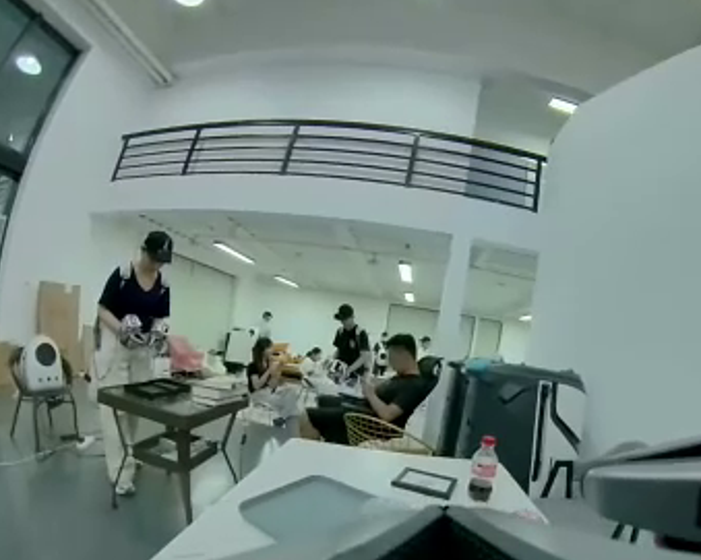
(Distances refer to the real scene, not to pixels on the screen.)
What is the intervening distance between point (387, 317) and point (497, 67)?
5.03 m

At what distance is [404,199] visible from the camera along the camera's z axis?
135.51 inches

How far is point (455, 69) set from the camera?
12.552 ft

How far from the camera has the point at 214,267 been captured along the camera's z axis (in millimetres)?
7344

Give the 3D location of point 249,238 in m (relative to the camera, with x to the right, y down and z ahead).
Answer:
(-1.601, -0.671, 5.174)

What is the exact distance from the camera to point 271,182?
12.905 feet

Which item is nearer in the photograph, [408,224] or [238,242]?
[408,224]

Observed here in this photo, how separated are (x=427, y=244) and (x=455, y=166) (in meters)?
0.99

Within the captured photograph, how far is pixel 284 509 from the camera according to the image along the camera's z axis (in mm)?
526

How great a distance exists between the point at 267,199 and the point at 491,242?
8.528ft

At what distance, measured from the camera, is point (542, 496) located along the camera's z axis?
1060 mm

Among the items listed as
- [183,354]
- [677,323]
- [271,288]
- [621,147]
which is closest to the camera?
[677,323]

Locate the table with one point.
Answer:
(220, 523)

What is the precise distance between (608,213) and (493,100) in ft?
10.47

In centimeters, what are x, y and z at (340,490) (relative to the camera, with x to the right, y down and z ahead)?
(-4.6, 46.6, 61.2)

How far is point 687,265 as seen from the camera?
889 millimetres

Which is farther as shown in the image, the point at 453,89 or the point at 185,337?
the point at 185,337

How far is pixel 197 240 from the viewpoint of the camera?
5946 millimetres
